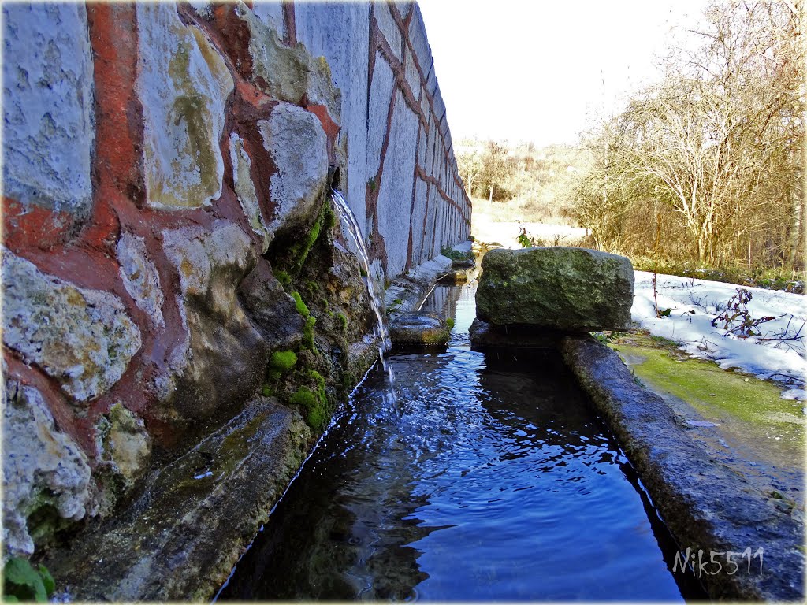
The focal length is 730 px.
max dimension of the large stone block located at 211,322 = 0.35 m.
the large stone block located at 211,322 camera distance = 1.31 m.
